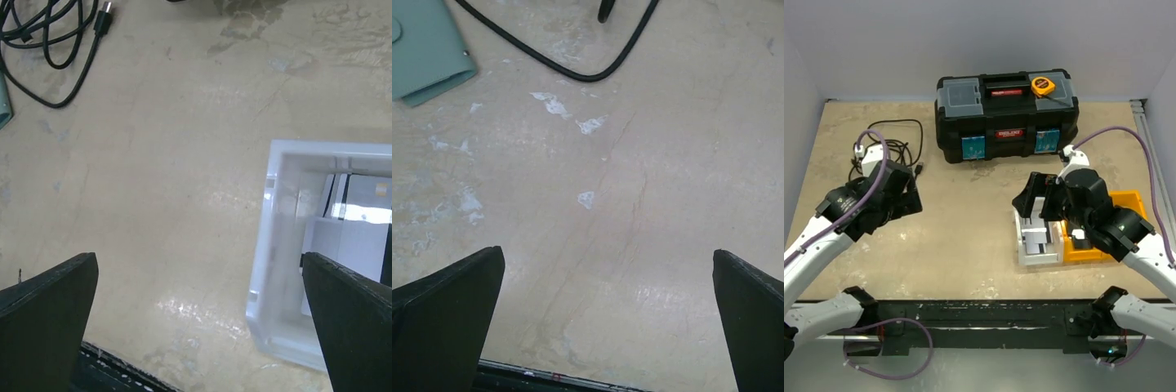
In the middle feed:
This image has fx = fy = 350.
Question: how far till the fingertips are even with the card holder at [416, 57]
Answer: 21.1 cm from the fingertips.

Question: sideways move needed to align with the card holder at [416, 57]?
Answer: Should be 17.1 cm to the left.

